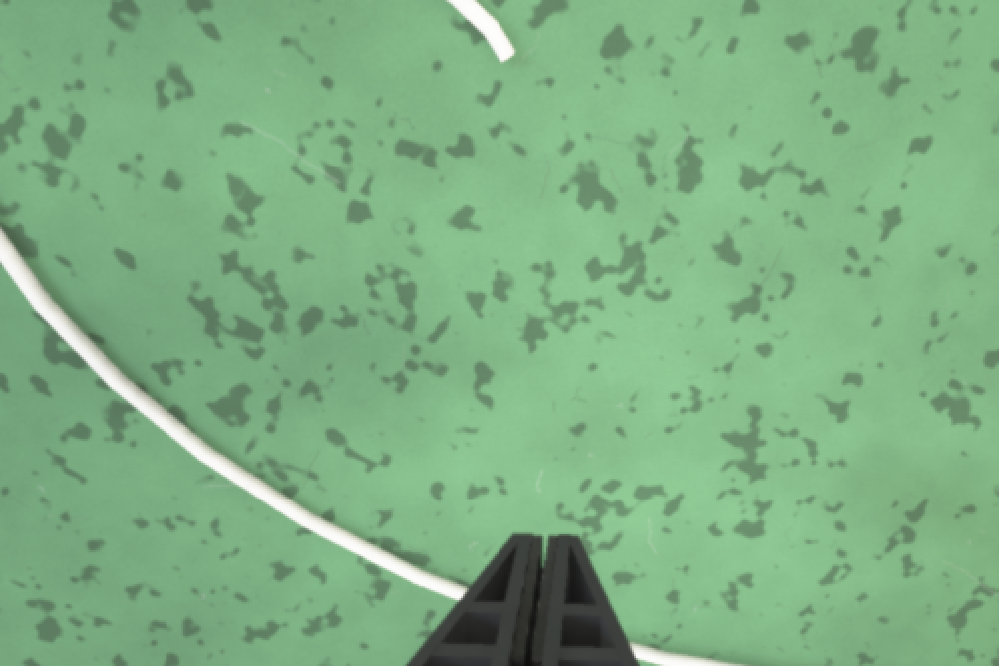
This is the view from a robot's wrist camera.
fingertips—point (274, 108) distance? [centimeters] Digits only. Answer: 14.4
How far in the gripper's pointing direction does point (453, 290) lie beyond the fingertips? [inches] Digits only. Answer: 3.6
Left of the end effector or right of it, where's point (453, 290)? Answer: left
